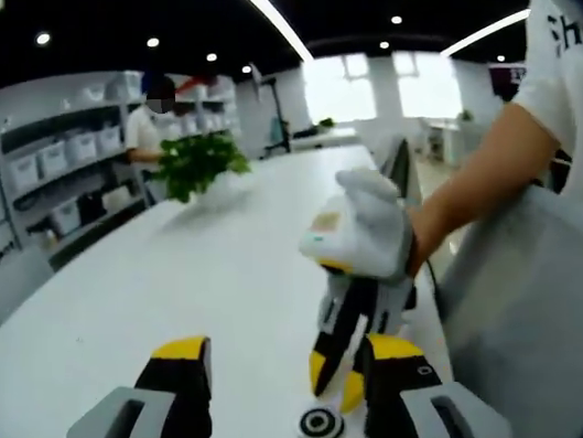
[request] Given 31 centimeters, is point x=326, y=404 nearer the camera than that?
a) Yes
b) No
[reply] a
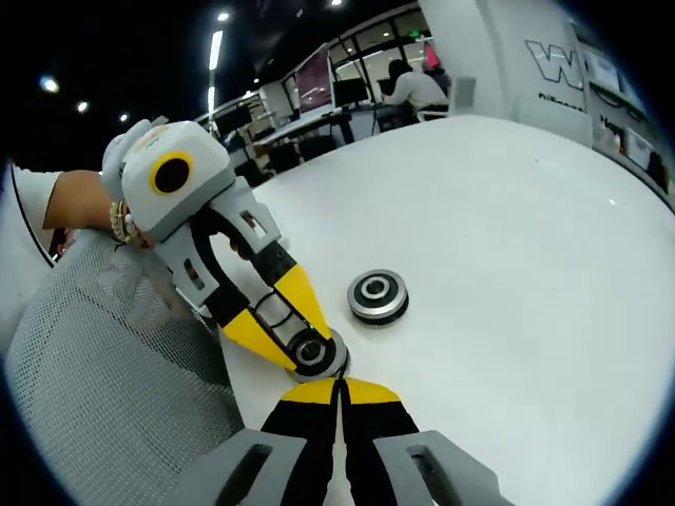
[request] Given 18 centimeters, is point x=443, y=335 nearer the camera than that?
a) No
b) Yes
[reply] b
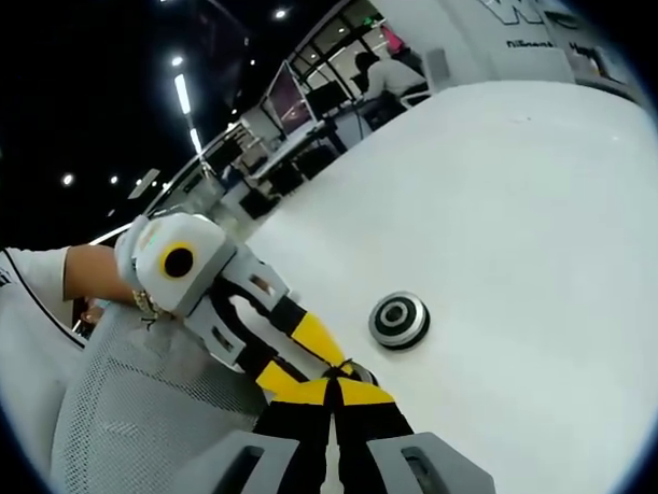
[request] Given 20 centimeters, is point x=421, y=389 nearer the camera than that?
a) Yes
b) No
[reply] a
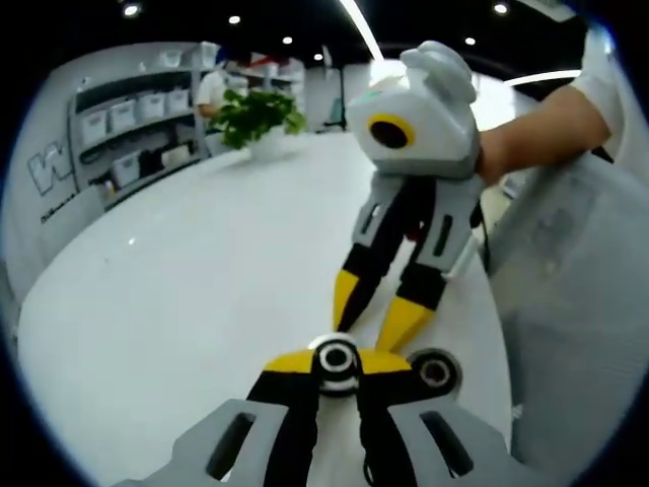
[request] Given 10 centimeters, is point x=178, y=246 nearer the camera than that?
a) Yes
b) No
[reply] b
